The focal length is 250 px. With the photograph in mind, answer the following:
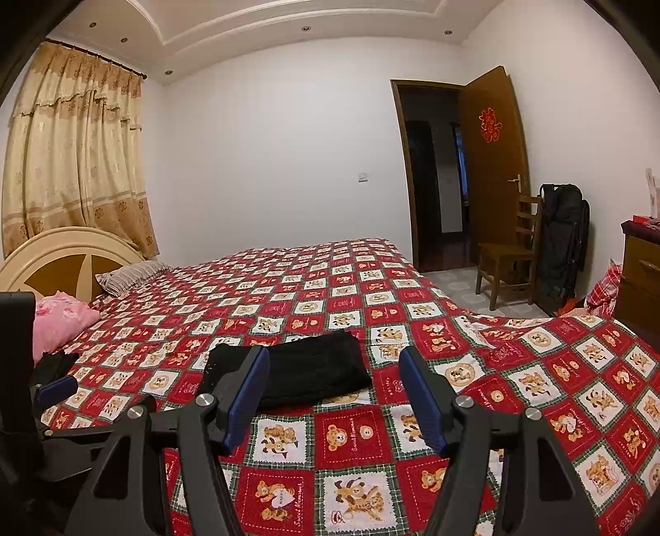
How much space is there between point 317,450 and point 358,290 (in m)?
0.533

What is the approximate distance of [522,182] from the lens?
1.548 metres

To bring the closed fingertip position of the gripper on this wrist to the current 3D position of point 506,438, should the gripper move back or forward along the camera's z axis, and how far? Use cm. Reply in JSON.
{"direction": "back", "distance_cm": 7.2}

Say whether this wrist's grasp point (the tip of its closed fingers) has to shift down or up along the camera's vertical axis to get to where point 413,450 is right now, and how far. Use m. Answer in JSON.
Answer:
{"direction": "down", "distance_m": 0.165}

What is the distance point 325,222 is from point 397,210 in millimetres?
721

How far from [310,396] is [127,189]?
2250 mm

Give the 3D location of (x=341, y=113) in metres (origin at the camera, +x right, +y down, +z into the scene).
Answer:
(0.085, -1.635, 2.031)

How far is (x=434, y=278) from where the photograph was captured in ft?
8.068

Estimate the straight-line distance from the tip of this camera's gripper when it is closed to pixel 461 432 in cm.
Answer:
7.8

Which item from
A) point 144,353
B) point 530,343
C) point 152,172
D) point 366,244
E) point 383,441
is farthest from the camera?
point 152,172

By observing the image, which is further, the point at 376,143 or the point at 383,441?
the point at 376,143

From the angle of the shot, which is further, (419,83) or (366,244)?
(419,83)

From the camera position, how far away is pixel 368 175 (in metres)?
2.249

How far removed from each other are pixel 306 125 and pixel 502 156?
1841 mm

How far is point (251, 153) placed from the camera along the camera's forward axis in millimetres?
2081

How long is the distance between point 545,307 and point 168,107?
3.947m

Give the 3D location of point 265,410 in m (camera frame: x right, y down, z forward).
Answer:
(-0.105, 0.196, 0.351)

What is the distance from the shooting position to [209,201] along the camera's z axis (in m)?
2.152

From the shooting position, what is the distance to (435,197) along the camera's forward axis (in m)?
3.794

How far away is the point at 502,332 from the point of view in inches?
19.28

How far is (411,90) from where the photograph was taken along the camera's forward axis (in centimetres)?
213.0

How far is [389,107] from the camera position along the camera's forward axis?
2026mm

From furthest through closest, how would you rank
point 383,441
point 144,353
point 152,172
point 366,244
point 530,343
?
point 152,172, point 366,244, point 144,353, point 530,343, point 383,441

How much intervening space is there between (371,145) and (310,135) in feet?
1.915

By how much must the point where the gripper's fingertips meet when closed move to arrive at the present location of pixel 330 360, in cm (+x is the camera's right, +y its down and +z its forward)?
(-0.5, 9.1, 27.9)

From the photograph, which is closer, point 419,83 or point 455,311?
point 455,311

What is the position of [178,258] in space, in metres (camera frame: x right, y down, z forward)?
(-1.542, -0.258, 2.199)
